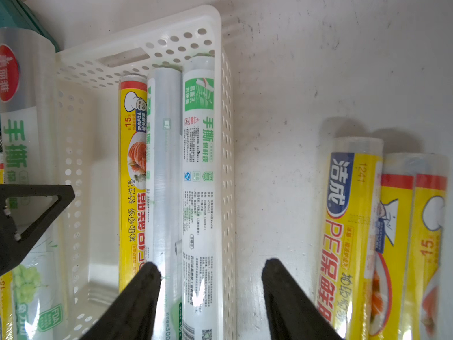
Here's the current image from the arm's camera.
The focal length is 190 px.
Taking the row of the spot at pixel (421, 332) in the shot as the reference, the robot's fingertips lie above it.
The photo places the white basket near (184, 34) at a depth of 19.1 centimeters.
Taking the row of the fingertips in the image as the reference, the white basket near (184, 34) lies above it.
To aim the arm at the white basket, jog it 2.1 centimeters left and 10.9 centimeters up.
